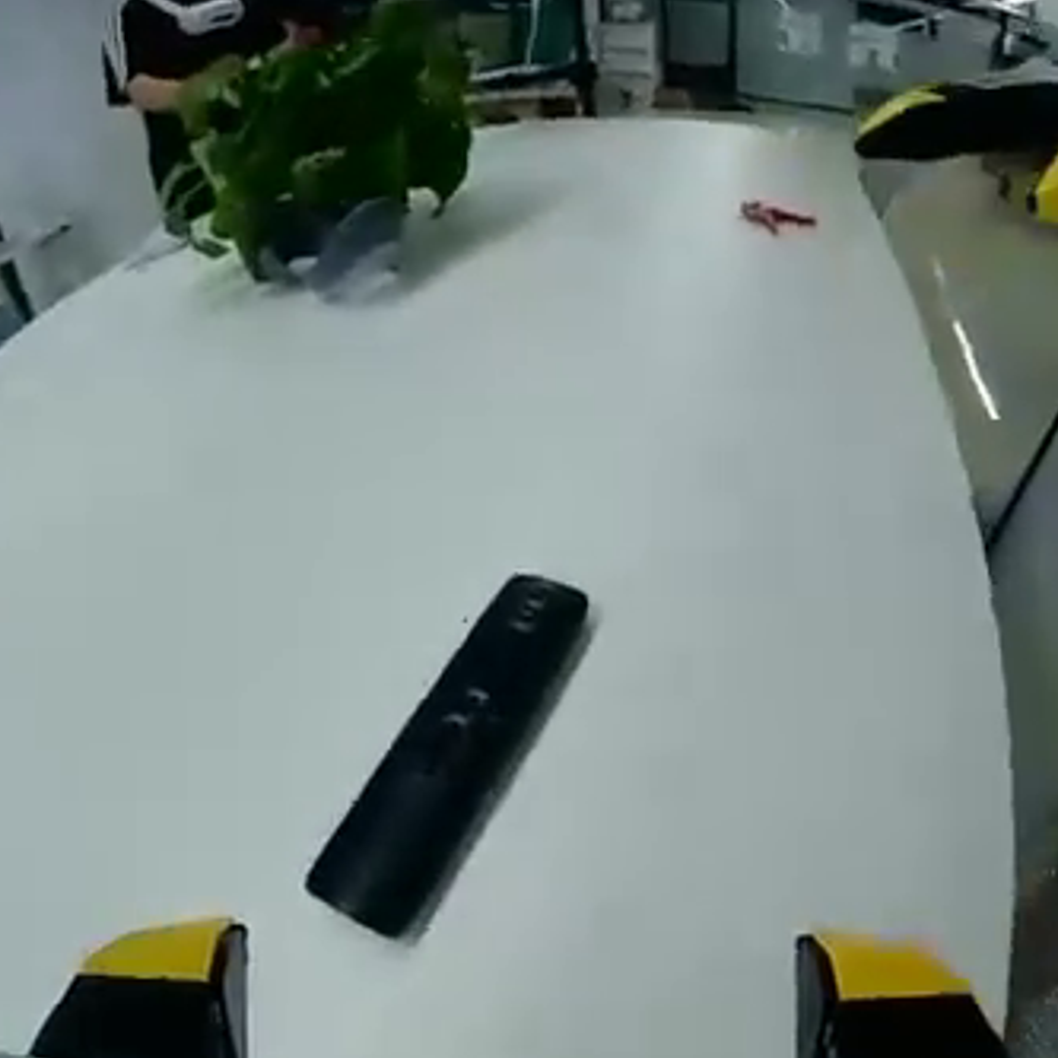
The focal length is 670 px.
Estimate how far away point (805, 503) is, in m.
0.303
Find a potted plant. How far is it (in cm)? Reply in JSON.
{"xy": [319, 135], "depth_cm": 47.1}
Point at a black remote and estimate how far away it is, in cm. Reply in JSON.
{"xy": [398, 846], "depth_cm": 20.2}
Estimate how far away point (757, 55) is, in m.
3.134
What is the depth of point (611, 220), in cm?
58.9
